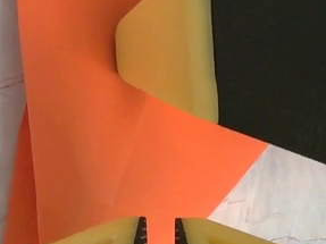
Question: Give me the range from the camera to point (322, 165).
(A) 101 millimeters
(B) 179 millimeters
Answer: (B) 179 millimeters

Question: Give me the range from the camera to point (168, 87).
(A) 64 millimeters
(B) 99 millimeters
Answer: (B) 99 millimeters

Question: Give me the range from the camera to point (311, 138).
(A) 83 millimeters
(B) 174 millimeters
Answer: (A) 83 millimeters

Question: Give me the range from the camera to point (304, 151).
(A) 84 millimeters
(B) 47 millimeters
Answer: (A) 84 millimeters

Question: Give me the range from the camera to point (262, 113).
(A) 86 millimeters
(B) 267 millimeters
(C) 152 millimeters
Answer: (A) 86 millimeters

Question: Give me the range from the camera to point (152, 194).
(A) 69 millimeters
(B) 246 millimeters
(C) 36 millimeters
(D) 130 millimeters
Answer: (D) 130 millimeters

